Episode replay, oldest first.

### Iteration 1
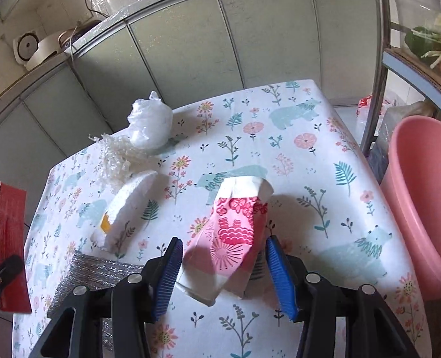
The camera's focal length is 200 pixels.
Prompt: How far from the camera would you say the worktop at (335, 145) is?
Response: Its depth is about 15.9 centimeters.

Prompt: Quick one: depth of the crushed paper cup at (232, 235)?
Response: Roughly 11.1 centimeters from the viewpoint.

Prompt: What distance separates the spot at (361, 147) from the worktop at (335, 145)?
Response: Best guess: 55.0 centimeters.

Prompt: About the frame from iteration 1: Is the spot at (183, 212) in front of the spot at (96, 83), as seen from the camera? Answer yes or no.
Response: Yes.


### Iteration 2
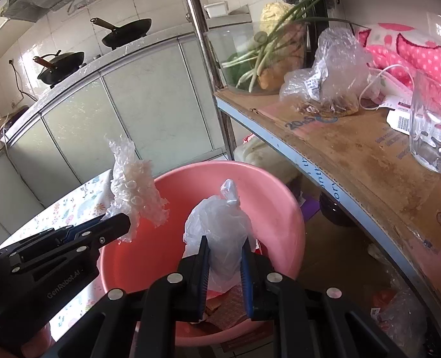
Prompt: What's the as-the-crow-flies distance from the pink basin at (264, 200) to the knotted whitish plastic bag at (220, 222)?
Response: The distance is about 13.7 centimeters.

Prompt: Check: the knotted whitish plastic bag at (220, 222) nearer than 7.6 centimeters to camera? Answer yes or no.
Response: No.

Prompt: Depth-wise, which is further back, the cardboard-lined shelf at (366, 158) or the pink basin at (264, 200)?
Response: The pink basin sits farther back.

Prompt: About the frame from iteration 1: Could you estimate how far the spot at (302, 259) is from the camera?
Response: Its depth is about 11.7 centimeters.

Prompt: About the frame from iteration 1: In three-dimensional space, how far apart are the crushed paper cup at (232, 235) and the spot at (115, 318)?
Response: roughly 7.8 centimeters

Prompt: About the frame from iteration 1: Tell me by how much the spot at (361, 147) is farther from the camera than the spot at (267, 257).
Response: Just about 43.5 centimeters.

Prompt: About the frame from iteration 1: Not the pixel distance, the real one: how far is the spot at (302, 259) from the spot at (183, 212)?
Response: I get 10.5 centimeters.

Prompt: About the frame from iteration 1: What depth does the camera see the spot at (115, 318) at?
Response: It's roughly 4.7 centimeters from the lens.

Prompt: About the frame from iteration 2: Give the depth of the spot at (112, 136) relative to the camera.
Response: That's 88.1 centimeters.

